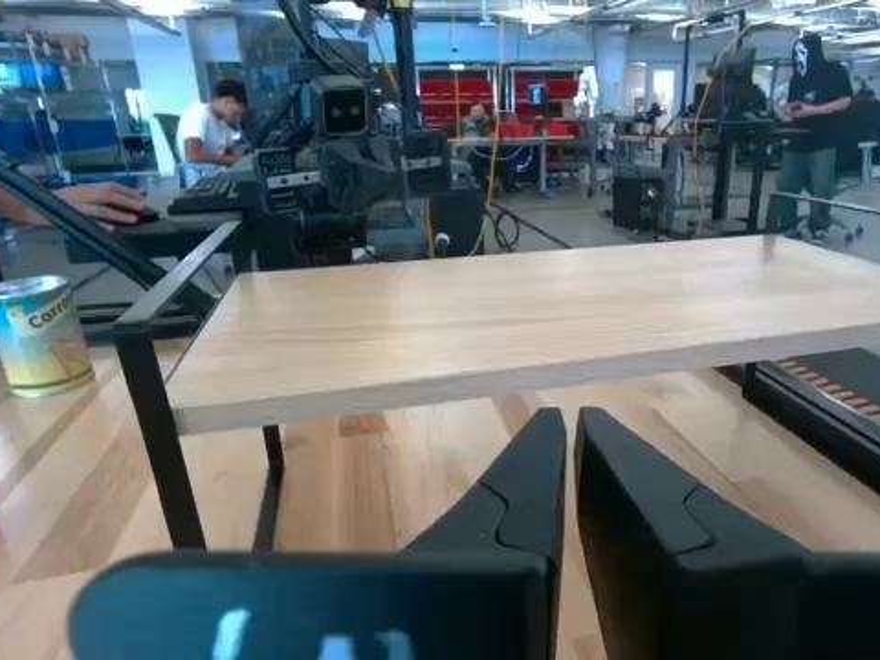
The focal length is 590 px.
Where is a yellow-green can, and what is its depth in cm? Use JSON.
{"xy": [26, 303], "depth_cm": 55.8}
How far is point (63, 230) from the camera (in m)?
0.706
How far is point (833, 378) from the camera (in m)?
2.610
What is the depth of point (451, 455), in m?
0.447
